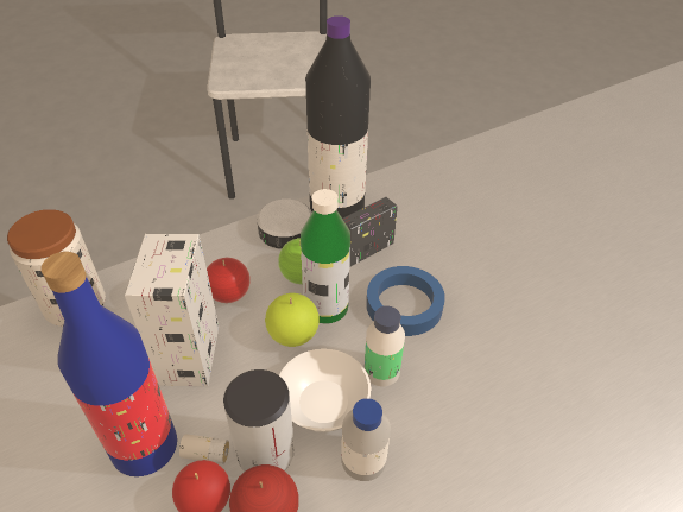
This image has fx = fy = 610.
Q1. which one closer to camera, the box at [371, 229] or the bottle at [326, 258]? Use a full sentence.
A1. Looking at the box at [371, 229] and the bottle at [326, 258], the camera sits closer to the bottle.

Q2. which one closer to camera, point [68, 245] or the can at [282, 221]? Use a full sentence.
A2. Looking at point [68, 245] and the can at [282, 221], the camera sits closer to point [68, 245].

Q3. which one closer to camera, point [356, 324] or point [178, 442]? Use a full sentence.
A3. Looking at point [356, 324] and point [178, 442], the camera sits closer to point [178, 442].

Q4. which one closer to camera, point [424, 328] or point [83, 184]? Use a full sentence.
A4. Looking at point [424, 328] and point [83, 184], the camera sits closer to point [424, 328].

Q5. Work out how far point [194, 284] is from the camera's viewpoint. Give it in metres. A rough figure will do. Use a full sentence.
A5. The depth of point [194, 284] is 0.68 metres.

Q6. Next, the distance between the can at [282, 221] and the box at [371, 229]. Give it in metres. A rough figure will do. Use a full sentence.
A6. A straight line from the can at [282, 221] to the box at [371, 229] would be 0.14 metres long.

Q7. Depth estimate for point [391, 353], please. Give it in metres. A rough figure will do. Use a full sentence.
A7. The camera sees point [391, 353] at a depth of 0.71 metres.

